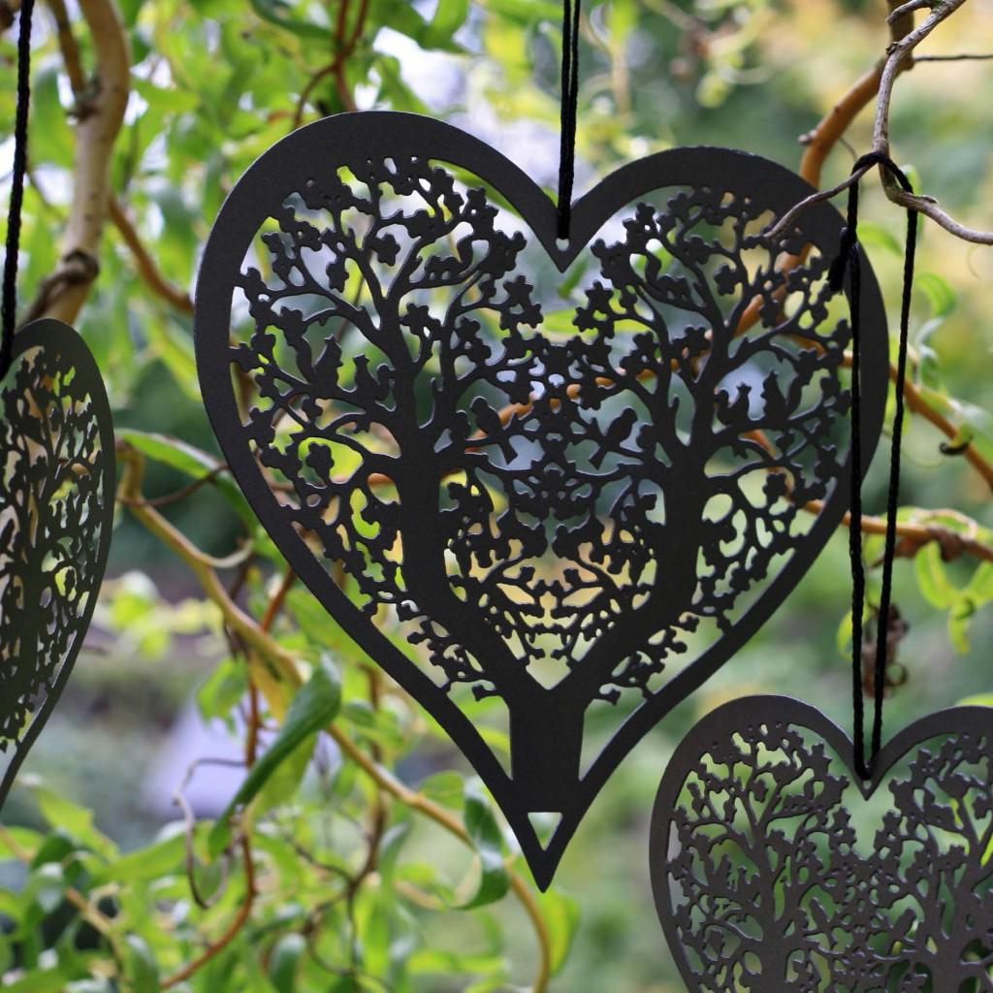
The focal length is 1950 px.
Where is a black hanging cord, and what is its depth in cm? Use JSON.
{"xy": [898, 425], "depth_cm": 37.3}
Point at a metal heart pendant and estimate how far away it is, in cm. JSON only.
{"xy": [529, 422], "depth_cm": 38.1}
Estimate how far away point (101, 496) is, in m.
0.377
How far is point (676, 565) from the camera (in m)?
0.385
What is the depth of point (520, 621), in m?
0.379
